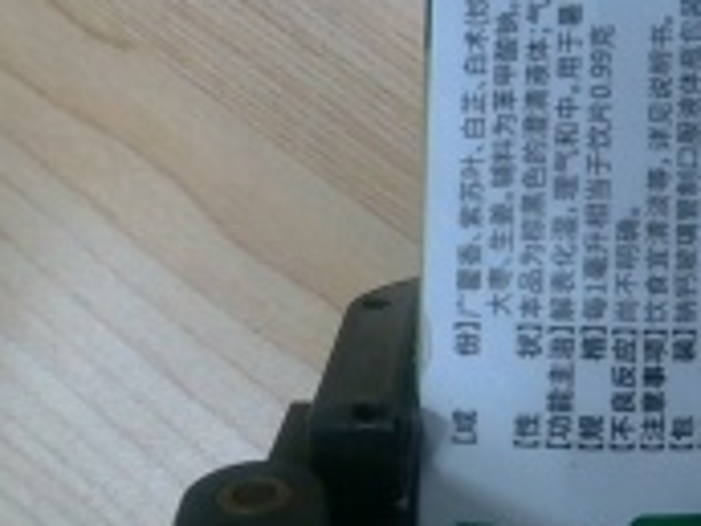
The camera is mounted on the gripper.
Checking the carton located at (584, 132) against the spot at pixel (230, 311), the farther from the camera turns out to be the spot at pixel (230, 311).
